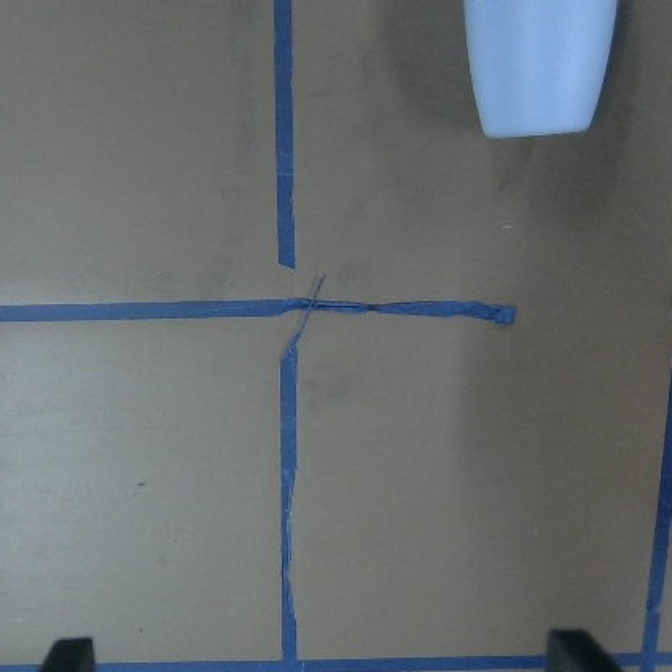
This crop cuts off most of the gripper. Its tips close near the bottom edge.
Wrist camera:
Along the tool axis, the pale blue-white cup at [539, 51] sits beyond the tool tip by 21.7 centimetres.
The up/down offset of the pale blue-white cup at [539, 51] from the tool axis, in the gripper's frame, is 19.7 centimetres up.
